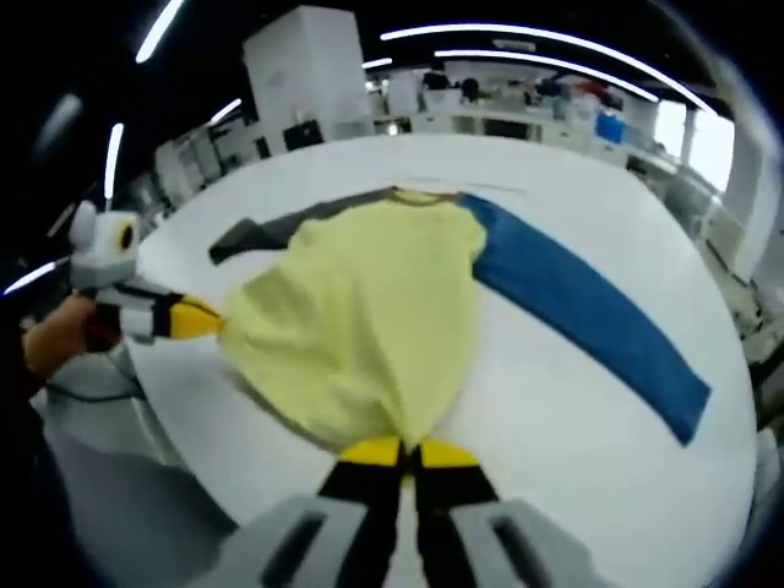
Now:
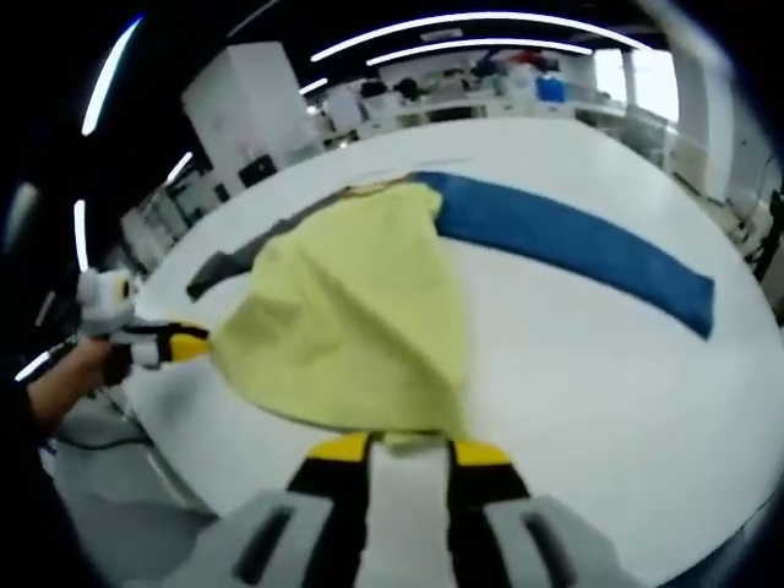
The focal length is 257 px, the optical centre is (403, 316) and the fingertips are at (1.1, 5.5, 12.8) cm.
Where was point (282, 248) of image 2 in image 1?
[318, 236]
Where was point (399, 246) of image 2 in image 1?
[432, 275]
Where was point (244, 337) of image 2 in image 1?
[258, 325]
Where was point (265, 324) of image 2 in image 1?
[282, 317]
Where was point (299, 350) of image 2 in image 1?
[308, 355]
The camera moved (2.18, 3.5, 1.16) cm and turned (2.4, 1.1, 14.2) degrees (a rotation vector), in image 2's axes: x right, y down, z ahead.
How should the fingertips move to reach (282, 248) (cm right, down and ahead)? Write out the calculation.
In image 1: (318, 236)
Lens distortion: too large to triangulate
Depth ≈ 24.9 cm
Right of the camera ≈ -13.1 cm
Down from the camera ≈ -7.4 cm
From the fingertips = (right, down, depth) - fingertips = (-13.1, -7.4, 24.9) - (1.1, 5.5, 12.8) = (-14.2, -12.9, 12.1) cm
Between the fingers? no
